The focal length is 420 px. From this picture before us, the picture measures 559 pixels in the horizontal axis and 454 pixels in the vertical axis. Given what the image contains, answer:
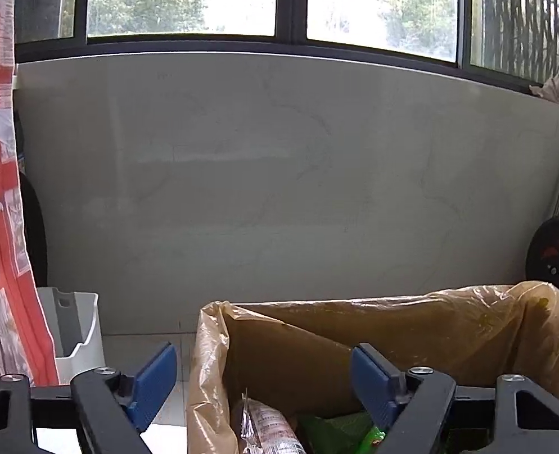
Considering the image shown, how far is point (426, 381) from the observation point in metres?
0.095

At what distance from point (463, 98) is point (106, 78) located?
125.9 cm

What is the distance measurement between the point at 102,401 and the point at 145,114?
1.268m

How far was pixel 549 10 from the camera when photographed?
162.4 centimetres

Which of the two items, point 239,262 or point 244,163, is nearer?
point 244,163

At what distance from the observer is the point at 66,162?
47.66 inches

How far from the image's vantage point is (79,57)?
3.693ft

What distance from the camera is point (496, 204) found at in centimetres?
162.8

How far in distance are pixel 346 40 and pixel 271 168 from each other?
1.867 ft

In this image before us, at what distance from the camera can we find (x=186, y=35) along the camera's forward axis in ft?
4.244

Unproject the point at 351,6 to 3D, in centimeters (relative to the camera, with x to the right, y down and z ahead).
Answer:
(27.3, -82.1, 139.8)

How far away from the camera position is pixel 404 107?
1.407 meters

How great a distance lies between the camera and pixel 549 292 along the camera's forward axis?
313mm

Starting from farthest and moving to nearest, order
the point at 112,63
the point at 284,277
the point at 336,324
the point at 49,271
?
the point at 284,277 > the point at 49,271 > the point at 112,63 > the point at 336,324

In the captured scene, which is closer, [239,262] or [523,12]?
[239,262]

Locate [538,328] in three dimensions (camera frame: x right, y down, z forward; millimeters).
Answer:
(226, 85, 309)

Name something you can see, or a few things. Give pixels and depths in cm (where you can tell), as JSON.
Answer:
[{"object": "tan plastic bag", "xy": [383, 322], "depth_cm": 30.8}, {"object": "white bin", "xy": [76, 333]}, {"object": "green snack bag", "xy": [343, 440], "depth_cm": 28.9}]

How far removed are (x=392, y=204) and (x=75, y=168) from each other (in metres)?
1.107
